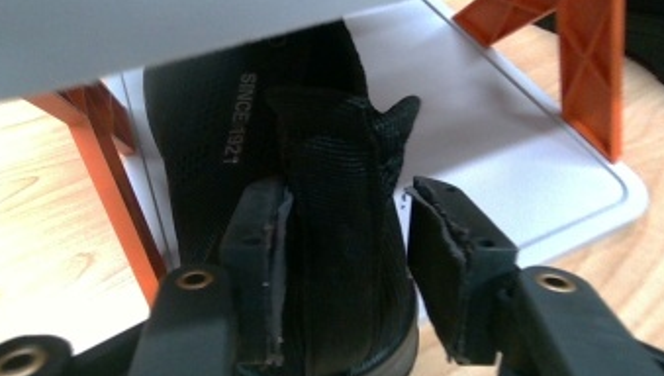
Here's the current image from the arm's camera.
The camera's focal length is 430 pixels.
Taking point (371, 265) as the reference, point (71, 157) is farther away by 16.3 centimeters.
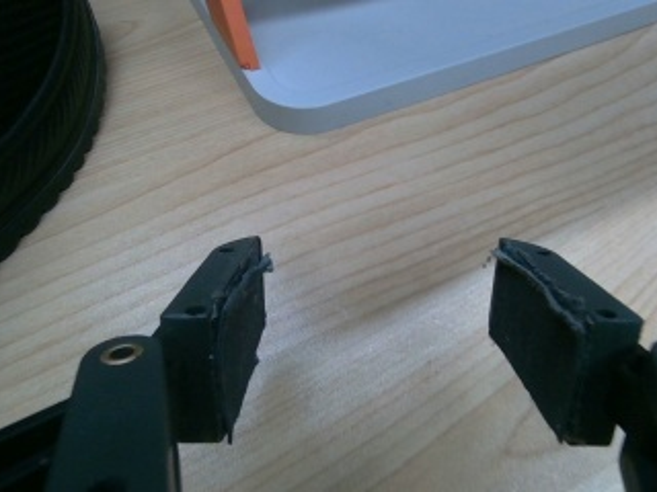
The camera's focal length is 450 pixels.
Taking point (101, 374) as the reference, point (551, 64) is farther away by 20.4 centimeters.
